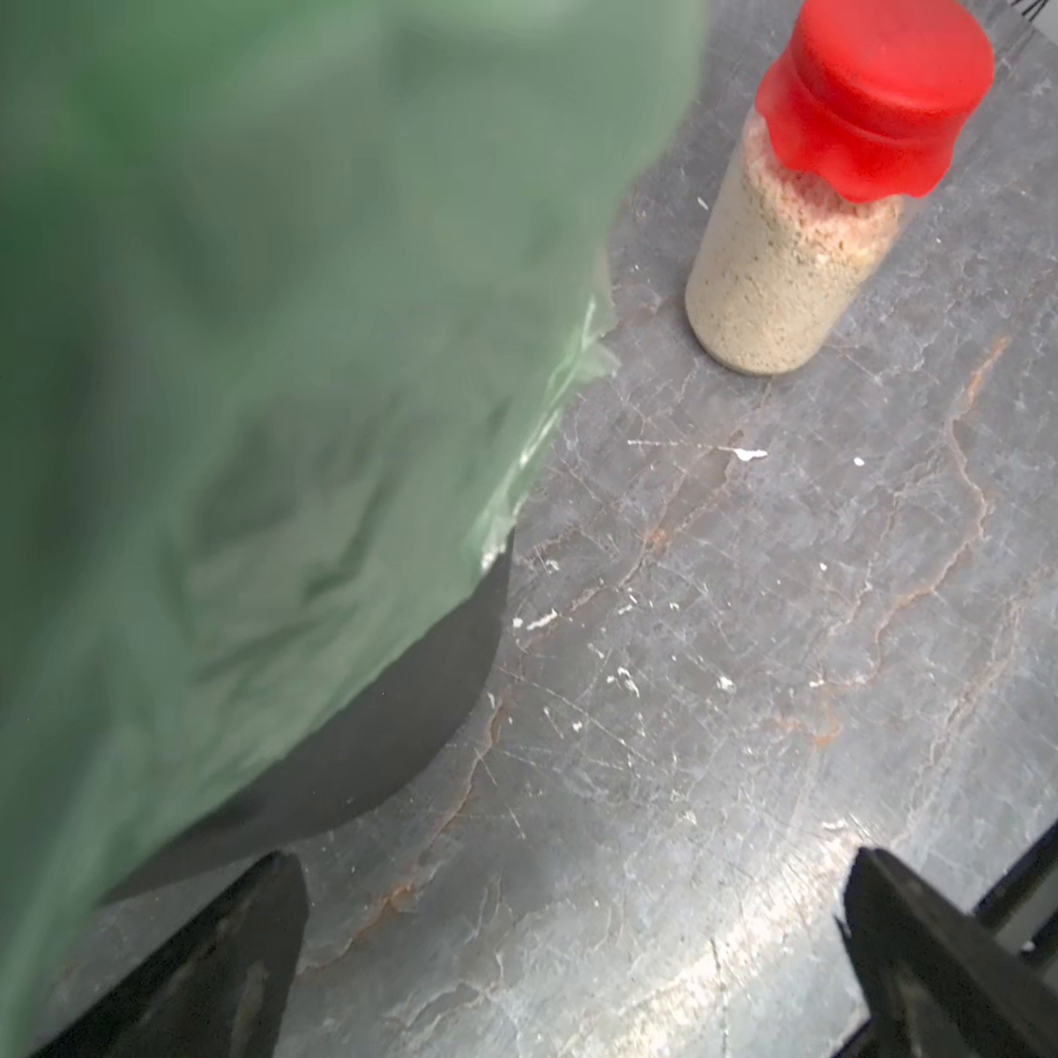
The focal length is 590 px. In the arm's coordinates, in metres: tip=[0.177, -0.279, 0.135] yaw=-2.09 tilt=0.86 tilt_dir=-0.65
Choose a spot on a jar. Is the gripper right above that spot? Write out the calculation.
Jar: pixel (793, 265)
Where the gripper would land: (519, 823)
Gap right in the image ~ 0.098 m
Gap up in the image ~ 0.187 m
Image right, in the arm's axes = (cos(yaw), sin(yaw)) = (cos(-2.09), sin(-2.09)) = (-0.496, -0.868)
Image up, in the arm's axes = (-sin(yaw), cos(yaw)) = (0.868, -0.496)
Move = gap right * image right + gap up * image up = 0.098 * (-0.496, -0.868) + 0.187 * (0.868, -0.496) = (0.114, -0.178) m
New position = tip + move = (0.177, -0.279) + (0.114, -0.178) = (0.291, -0.457) m
Length of the move = sqrt(0.114**2 + (-0.178)**2) = 0.211 m
Lined up (within 0.02 m)? 0.211 >= 0.02, so no
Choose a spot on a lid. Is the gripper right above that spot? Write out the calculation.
Lid: pixel (875, 100)
Where the gripper would land: (519, 823)
Gap right in the image ~ 0.096 m
Gap up in the image ~ 0.193 m
Image right, in the arm's axes = (cos(yaw), sin(yaw)) = (cos(-2.09), sin(-2.09)) = (-0.496, -0.868)
Image up, in the arm's axes = (-sin(yaw), cos(yaw)) = (0.868, -0.496)
Move = gap right * image right + gap up * image up = 0.096 * (-0.496, -0.868) + 0.193 * (0.868, -0.496) = (0.120, -0.179) m
New position = tip + move = (0.177, -0.279) + (0.120, -0.179) = (0.297, -0.458) m
Length of the move = sqrt(0.120**2 + (-0.179)**2) = 0.216 m
Lined up (within 0.02 m)? 0.216 >= 0.02, so no
